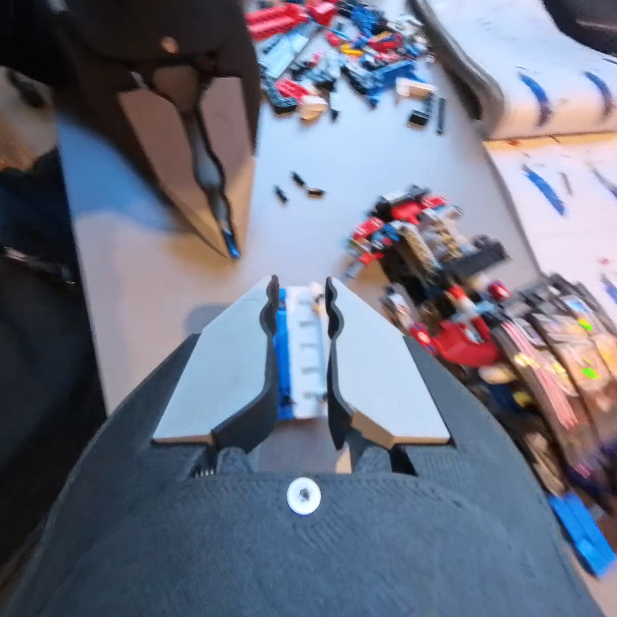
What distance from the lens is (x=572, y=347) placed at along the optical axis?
149 mm

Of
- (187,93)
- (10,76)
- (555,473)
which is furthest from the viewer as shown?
(10,76)

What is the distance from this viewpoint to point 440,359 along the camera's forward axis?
19.8cm

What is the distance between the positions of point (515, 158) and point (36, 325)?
1.399ft

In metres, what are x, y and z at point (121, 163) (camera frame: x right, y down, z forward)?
(-0.146, -0.114, 0.211)

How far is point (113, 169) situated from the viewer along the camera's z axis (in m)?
0.21

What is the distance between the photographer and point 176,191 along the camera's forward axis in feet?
0.54

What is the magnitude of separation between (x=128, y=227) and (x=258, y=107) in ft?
0.40

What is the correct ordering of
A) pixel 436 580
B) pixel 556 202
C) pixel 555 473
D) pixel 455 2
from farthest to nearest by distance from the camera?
pixel 455 2
pixel 556 202
pixel 555 473
pixel 436 580

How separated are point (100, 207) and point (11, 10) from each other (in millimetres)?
131

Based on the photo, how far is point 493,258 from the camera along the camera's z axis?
7.14 inches

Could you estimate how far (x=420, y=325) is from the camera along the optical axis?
194 mm

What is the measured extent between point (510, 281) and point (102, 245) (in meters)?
0.33

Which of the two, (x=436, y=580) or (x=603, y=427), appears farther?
(x=603, y=427)

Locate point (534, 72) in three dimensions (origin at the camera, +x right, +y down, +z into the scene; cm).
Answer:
(21.9, -23.0, 27.1)

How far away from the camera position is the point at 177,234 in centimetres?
20.3

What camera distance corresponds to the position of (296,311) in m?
0.20

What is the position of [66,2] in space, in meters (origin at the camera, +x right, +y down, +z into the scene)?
(-0.105, -0.133, 0.116)

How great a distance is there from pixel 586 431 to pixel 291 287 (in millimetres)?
183

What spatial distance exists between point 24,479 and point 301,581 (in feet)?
0.69

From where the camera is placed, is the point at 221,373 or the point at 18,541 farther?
the point at 18,541

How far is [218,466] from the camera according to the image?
0.187 ft

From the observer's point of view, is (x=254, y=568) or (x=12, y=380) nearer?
(x=254, y=568)
